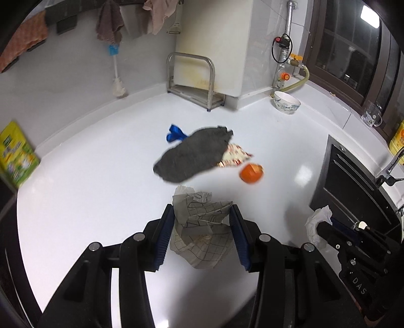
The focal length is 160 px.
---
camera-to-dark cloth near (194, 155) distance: 28.2 centimeters
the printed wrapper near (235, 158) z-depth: 30.6 centimeters
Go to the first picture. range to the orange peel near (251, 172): 27.2 centimeters
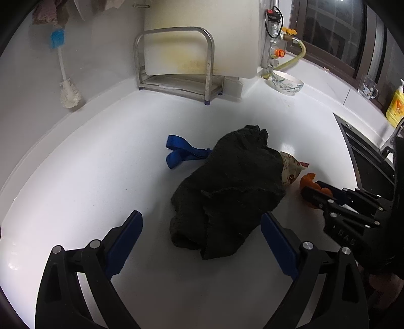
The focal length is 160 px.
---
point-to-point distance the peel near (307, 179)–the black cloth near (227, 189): 11.5 centimeters
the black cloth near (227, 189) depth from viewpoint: 15.0 centimeters
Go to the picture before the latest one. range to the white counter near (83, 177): 26.7 centimeters
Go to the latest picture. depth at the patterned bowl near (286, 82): 37.2 centimeters
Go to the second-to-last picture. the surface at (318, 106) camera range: 50.1 centimeters
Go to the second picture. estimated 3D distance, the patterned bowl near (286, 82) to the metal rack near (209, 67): 28.7 centimeters
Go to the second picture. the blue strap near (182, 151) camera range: 19.3 centimeters
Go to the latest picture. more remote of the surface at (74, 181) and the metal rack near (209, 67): the metal rack near (209, 67)
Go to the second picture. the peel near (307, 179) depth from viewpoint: 16.8 centimeters
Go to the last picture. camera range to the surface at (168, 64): 29.0 centimeters
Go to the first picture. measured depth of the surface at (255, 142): 37.8 centimeters
